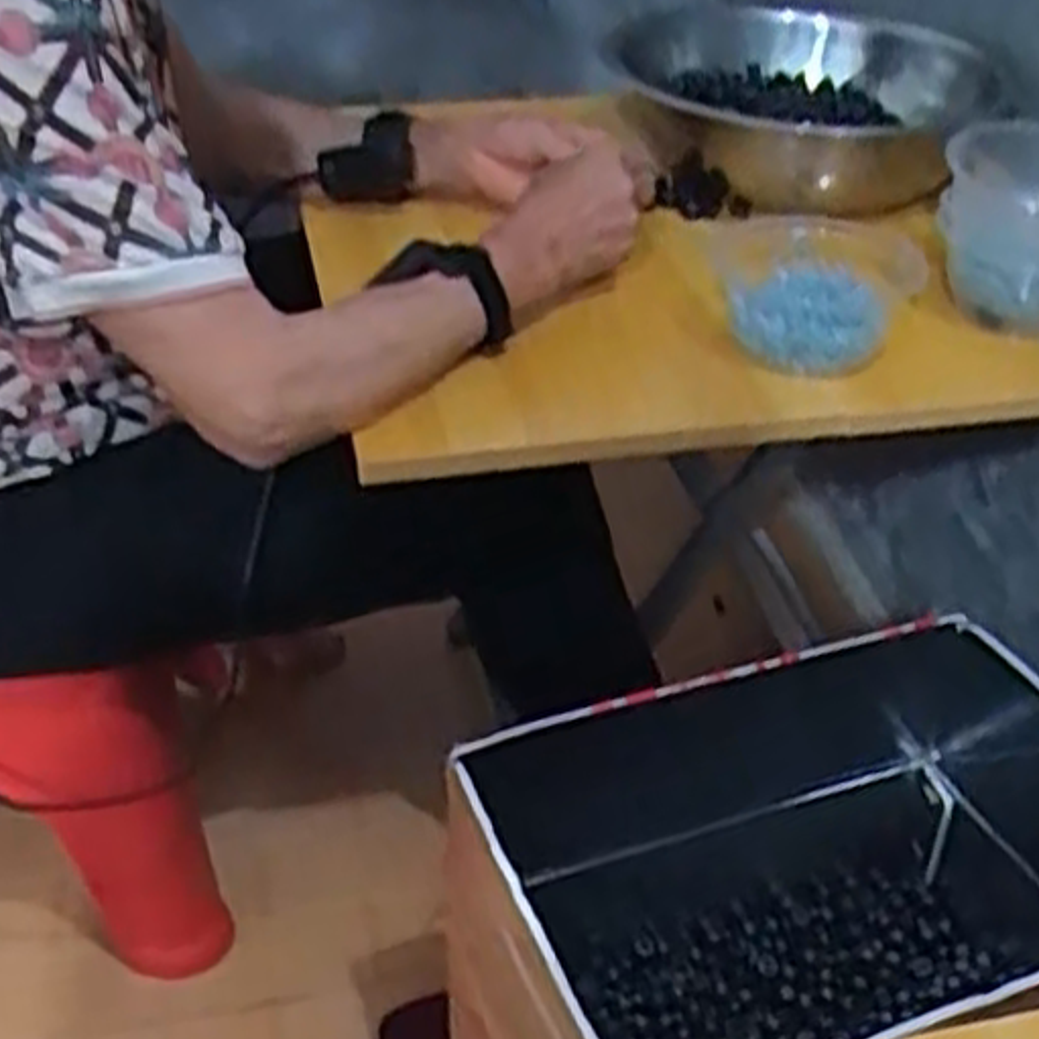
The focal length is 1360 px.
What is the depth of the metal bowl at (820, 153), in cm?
116.1
